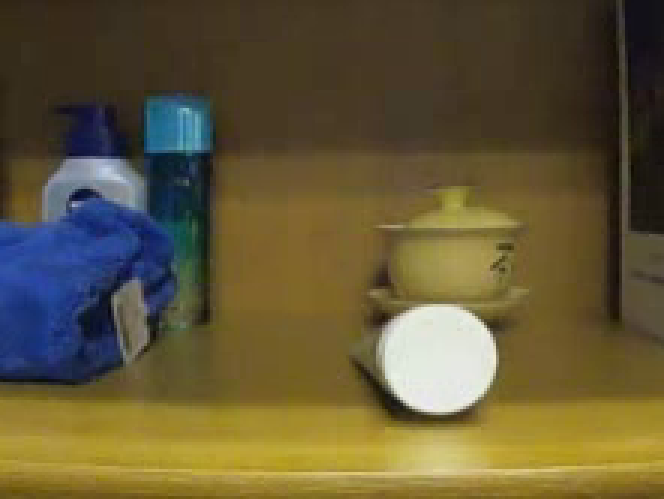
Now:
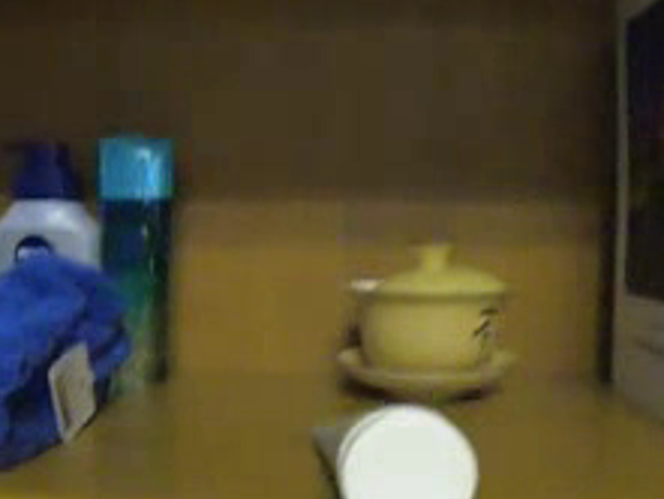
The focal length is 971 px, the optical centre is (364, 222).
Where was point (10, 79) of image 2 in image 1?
[57, 48]
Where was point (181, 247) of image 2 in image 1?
[220, 200]
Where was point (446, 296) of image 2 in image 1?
[465, 231]
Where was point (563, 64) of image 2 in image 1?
[567, 26]
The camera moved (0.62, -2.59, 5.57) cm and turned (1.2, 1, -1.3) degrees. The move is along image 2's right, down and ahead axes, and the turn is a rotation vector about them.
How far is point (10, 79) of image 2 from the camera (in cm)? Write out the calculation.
Same point in image 1: (57, 48)
Lens distortion: too large to triangulate
Depth by eye ~ 64.8 cm
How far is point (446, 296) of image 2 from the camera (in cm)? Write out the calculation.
Same point in image 1: (465, 231)
Lens distortion: too large to triangulate
Depth by eye ~ 56.6 cm
